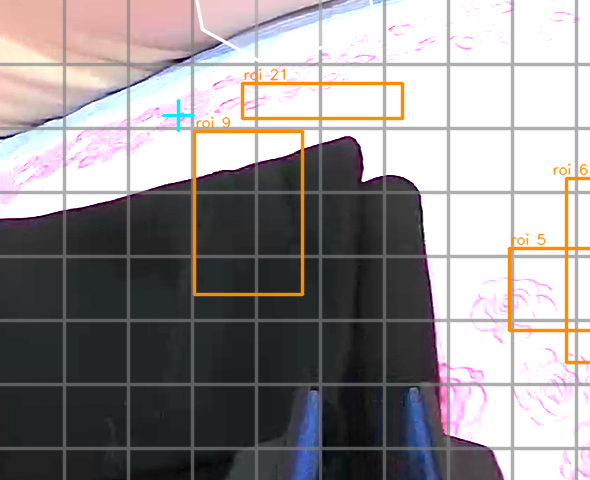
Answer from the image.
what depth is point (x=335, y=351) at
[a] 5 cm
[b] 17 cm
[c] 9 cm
[b]
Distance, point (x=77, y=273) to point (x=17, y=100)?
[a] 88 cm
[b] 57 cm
[b]
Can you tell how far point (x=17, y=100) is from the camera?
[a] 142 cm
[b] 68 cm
[b]
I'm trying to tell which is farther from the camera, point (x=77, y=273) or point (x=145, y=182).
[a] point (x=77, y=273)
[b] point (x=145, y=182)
[b]
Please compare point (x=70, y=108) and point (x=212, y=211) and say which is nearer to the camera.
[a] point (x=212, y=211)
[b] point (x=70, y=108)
[a]
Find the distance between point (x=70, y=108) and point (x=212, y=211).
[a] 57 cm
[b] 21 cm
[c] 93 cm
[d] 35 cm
[a]
